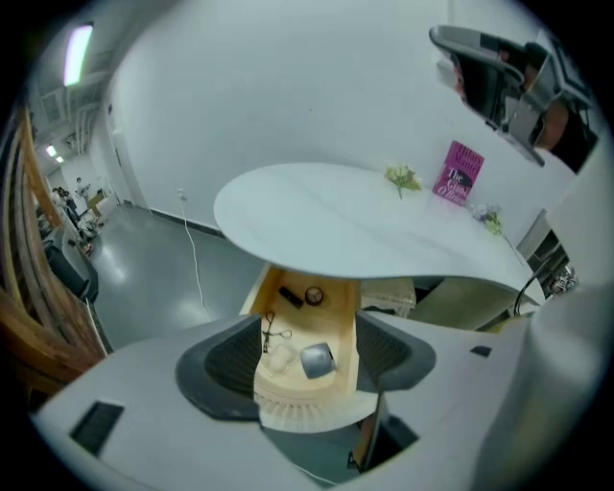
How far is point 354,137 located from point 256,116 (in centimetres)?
48.1

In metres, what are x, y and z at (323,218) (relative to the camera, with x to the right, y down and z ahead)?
(0.028, -0.046, 0.248)

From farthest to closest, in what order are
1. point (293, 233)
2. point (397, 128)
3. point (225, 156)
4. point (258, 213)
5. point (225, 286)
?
point (225, 286) > point (225, 156) > point (397, 128) > point (258, 213) > point (293, 233)

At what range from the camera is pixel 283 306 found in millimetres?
354

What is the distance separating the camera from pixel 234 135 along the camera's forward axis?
63.0cm

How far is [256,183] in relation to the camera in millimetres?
350

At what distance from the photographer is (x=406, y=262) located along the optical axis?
0.185m

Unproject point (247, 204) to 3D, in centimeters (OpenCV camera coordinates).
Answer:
(-11.9, -7.9, 26.7)

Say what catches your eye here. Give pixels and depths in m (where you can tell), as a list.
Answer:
- grey compact [318,361]
- drawer [252,299]: 0.265 m
- eyelash curler [267,334]: 0.304 m
- small round pot [314,295]: 0.368 m
- black stick [291,297]: 0.358 m

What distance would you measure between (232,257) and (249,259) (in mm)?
159

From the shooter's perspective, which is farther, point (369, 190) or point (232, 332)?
point (369, 190)

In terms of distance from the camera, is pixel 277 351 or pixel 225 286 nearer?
pixel 277 351

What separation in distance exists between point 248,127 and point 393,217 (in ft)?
2.594

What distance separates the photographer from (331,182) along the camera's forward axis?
387 millimetres

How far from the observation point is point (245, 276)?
1.028m

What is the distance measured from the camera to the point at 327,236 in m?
0.213

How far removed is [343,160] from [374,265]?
0.578 m

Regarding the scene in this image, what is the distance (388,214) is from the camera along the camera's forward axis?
285 millimetres
